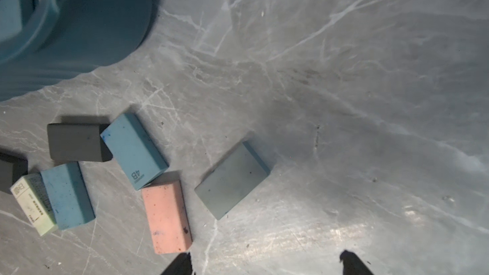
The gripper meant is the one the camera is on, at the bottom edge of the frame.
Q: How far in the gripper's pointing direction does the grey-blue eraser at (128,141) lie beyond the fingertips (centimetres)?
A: around 7.0 cm
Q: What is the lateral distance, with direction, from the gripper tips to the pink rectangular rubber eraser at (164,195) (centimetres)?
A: left: 6.9 cm
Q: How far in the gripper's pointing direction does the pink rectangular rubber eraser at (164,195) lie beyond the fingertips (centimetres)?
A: around 5.4 cm
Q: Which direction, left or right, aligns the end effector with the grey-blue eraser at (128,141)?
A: left
